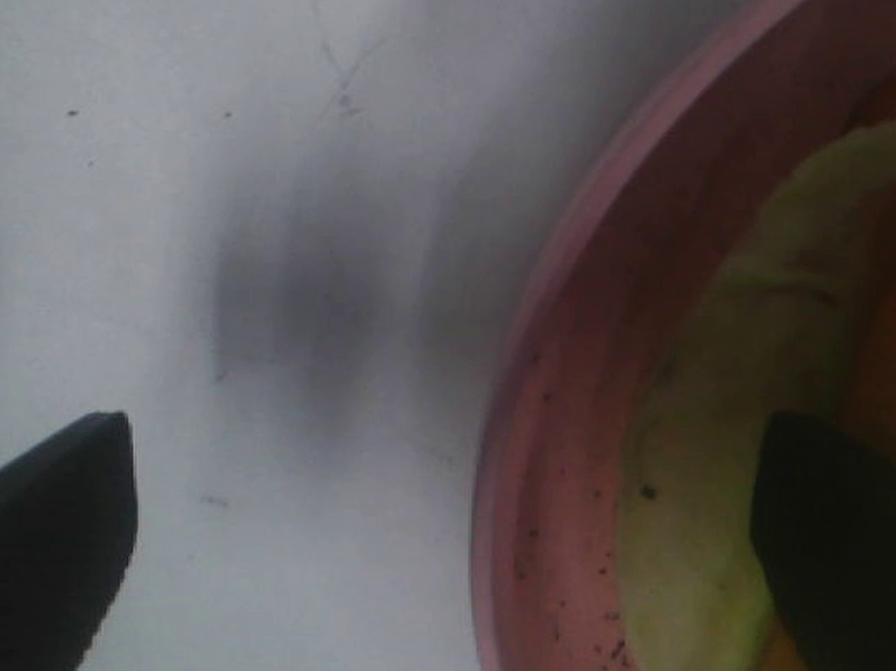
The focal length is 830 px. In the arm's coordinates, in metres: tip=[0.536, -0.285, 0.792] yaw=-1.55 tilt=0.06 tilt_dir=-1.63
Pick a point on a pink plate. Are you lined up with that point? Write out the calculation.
Pink plate: pixel (773, 85)
Going straight down, the gripper lands at: (432, 341)
Error right in the picture ~ 0.050 m
Error up in the picture ~ 0.052 m
Picture right, in the arm's axes = (cos(yaw), sin(yaw)) = (cos(-1.55), sin(-1.55)) = (0.021, -1.000)
Picture up, in the arm's axes = (-sin(yaw), cos(yaw)) = (1.000, 0.021)
Move = error right * picture right + error up * picture up = 0.050 * (0.021, -1.000) + 0.052 * (1.000, 0.021) = (0.053, -0.049) m
New position = tip + move = (0.536, -0.285) + (0.053, -0.049) = (0.589, -0.334) m
Length of the move = sqrt(0.053**2 + (-0.049)**2) = 0.072 m
Lined up (within 0.02 m)? 0.072 >= 0.02, so no
